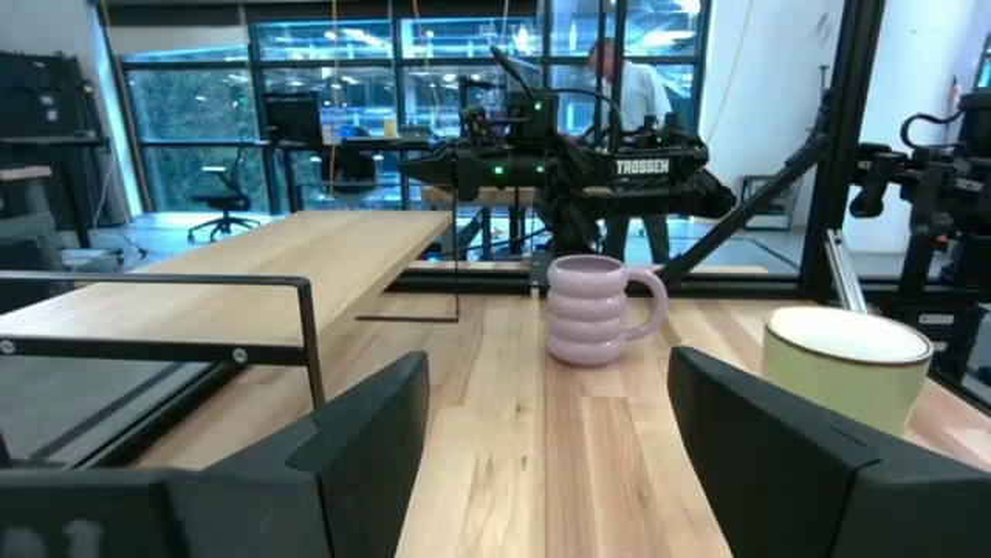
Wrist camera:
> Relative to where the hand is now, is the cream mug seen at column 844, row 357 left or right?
From what I can see, right.
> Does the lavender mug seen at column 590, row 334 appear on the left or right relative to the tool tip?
Right.
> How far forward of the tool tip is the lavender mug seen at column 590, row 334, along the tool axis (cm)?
Approximately 38.6 centimeters.
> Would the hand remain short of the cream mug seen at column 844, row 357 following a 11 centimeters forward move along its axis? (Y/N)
Y
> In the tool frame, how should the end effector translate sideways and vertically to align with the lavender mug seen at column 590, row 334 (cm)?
Shift 8.4 centimeters to the right and 17.5 centimeters down.
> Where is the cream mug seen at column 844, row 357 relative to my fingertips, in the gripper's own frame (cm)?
Using the gripper's own axes, the move from the fingertips to the cream mug seen at column 844, row 357 is 19.9 centimeters to the right, 9.0 centimeters down and 17.4 centimeters forward.
